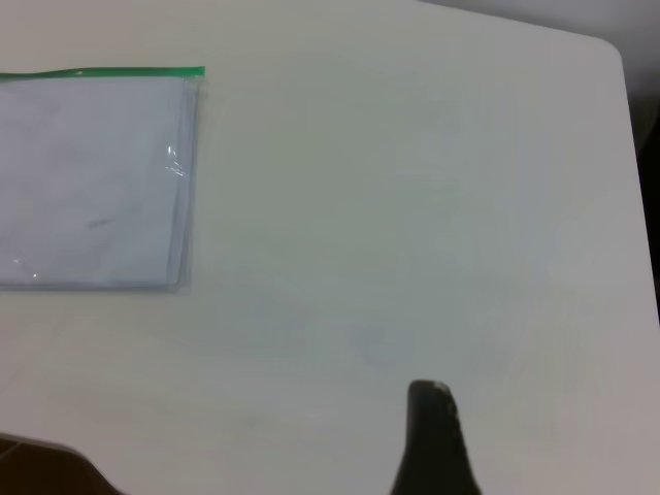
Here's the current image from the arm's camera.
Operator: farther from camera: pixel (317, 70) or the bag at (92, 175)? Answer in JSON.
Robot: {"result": "pixel (317, 70)"}
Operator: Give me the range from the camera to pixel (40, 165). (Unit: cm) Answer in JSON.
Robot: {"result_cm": 54.4}
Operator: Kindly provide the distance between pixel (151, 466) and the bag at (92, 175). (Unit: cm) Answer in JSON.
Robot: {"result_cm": 25.5}
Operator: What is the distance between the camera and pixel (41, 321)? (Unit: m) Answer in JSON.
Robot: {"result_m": 0.470}
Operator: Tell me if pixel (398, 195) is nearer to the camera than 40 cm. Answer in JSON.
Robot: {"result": false}
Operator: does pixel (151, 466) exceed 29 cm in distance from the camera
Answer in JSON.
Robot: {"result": true}
